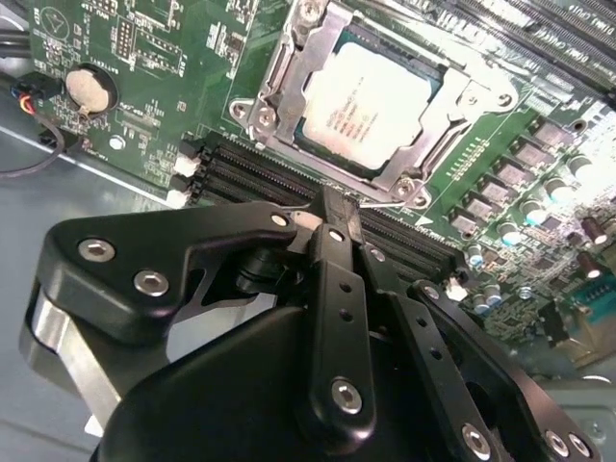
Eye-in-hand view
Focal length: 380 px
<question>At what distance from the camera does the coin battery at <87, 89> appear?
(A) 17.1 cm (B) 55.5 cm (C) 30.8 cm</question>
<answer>A</answer>
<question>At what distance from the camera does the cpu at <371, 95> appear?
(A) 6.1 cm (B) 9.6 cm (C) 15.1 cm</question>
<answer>C</answer>
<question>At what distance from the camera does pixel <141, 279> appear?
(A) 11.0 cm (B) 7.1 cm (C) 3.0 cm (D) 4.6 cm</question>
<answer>B</answer>
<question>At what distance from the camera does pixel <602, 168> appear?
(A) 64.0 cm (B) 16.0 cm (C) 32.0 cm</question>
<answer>B</answer>
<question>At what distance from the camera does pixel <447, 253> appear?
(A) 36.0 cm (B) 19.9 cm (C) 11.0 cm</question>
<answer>B</answer>
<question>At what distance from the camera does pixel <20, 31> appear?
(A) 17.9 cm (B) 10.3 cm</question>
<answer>A</answer>
